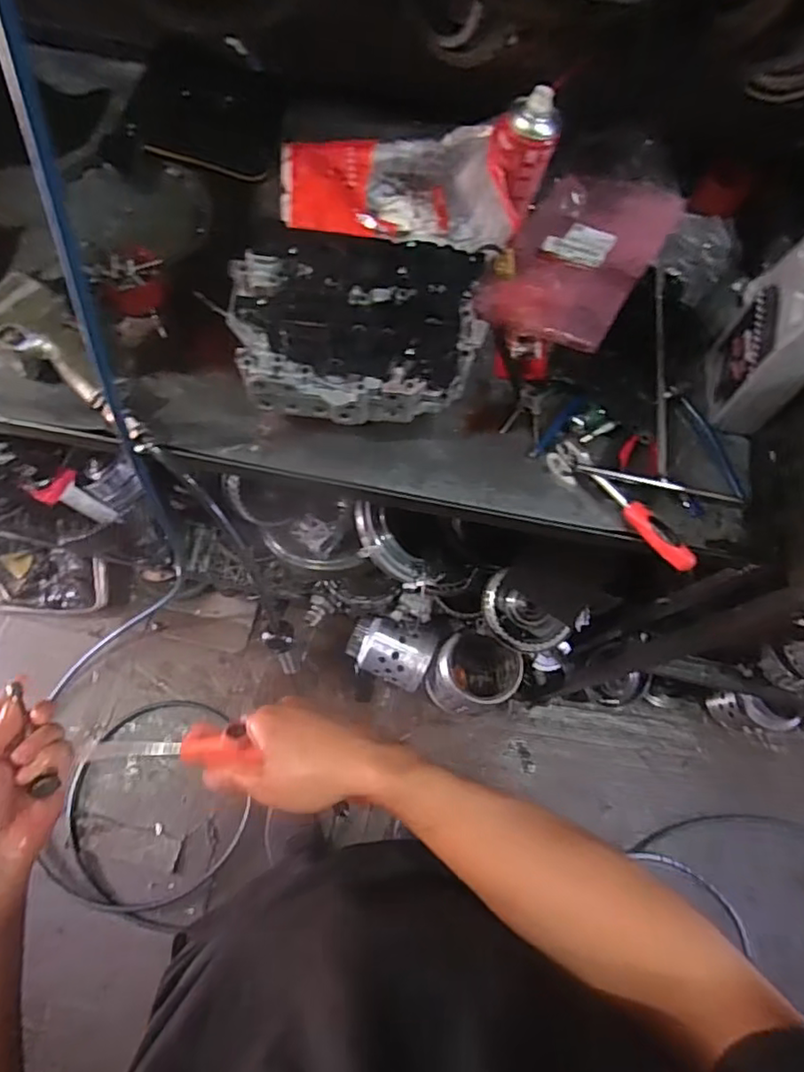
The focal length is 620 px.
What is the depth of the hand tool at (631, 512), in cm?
68.3
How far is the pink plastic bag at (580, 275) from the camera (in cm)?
81.0
